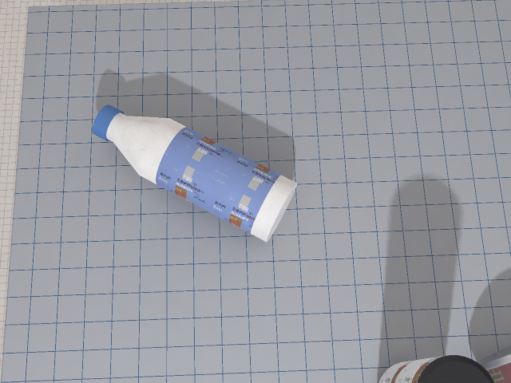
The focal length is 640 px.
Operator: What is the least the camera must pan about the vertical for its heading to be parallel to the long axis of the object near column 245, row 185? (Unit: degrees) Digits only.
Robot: 64
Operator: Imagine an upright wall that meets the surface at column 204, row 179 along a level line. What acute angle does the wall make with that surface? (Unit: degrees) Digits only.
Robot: 66
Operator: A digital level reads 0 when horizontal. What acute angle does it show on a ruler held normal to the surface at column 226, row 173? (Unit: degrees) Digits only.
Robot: 89
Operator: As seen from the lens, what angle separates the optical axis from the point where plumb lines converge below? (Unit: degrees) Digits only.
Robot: 17
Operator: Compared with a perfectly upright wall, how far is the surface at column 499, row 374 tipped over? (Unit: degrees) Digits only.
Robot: 40
